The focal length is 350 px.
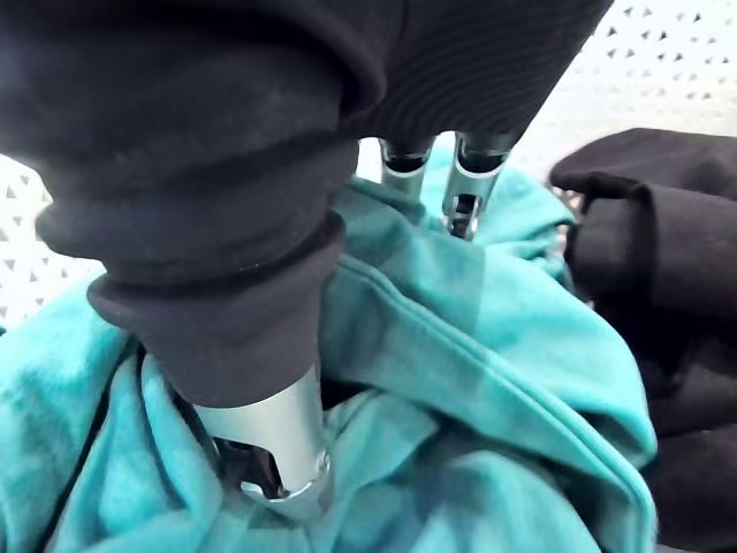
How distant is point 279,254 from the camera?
0.061m

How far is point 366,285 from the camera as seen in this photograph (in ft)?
0.345

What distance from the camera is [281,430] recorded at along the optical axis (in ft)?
0.241

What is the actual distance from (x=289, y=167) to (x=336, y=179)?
0.039 feet

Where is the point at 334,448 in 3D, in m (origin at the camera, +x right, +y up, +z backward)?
(-0.007, -0.048, -0.105)

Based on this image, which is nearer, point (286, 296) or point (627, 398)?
point (286, 296)

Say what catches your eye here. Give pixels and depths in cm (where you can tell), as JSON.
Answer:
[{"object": "black garment", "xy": [644, 254]}, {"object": "teal cloth", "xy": [484, 380], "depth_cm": 9.8}]

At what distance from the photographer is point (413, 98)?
0.245 feet

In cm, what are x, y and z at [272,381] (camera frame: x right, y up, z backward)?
(-1.7, -1.8, -6.9)

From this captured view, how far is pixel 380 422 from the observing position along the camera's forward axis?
108 millimetres

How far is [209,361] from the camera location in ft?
0.213

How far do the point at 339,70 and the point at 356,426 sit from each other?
0.093 m

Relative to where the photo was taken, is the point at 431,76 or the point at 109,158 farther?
the point at 431,76

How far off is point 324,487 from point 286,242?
0.071 m

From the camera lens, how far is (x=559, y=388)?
10.5 cm

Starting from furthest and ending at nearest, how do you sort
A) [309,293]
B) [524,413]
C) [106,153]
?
1. [524,413]
2. [309,293]
3. [106,153]

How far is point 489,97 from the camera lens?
7.6 cm

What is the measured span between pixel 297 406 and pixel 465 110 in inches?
2.99
